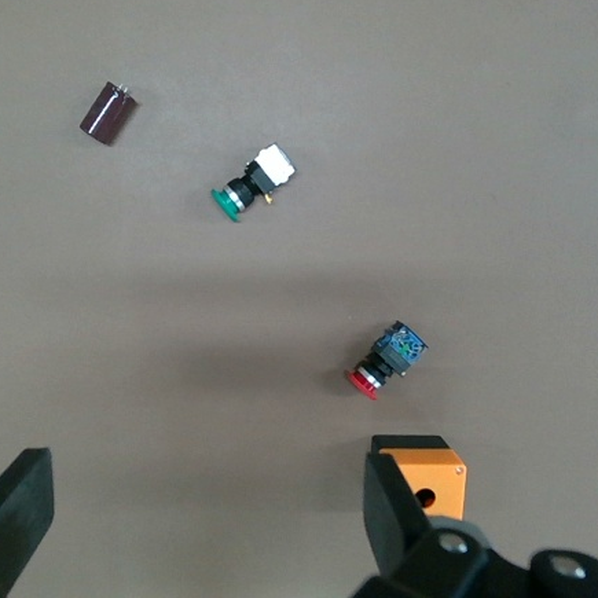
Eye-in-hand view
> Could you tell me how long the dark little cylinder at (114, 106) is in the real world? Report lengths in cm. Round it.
Roughly 5 cm.
